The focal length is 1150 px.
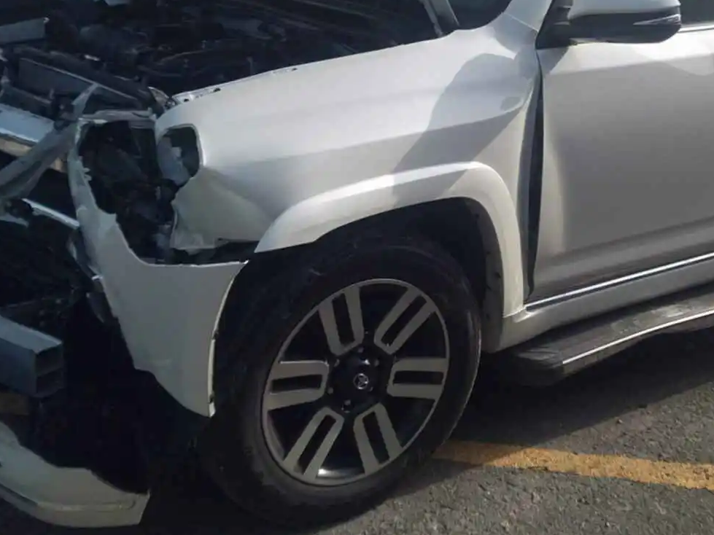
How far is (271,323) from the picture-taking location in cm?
302

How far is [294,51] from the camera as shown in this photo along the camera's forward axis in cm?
363

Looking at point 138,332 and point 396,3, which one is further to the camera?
point 396,3

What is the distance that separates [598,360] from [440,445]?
1.89 ft

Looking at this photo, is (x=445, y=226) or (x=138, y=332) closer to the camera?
(x=138, y=332)

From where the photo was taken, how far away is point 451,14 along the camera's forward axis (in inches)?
136

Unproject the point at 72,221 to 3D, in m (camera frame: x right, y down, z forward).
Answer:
(-0.76, -0.13, 3.16)

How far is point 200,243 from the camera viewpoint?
2854mm

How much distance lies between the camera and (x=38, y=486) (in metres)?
2.92

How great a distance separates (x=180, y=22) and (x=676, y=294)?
2074 mm

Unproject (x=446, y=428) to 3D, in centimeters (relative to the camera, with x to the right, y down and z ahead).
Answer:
(28, 50, 358)

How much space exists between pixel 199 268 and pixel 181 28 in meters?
1.46

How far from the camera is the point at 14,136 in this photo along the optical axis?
132 inches

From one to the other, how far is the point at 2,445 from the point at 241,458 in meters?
0.59

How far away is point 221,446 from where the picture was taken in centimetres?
310

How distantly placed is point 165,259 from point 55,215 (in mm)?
524

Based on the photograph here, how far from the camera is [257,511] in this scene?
3.25 meters

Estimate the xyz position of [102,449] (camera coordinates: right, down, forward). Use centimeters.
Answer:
(-63, 45, 301)

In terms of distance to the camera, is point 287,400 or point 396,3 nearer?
point 287,400

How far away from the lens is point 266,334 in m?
3.02

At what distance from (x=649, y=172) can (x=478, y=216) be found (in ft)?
2.49
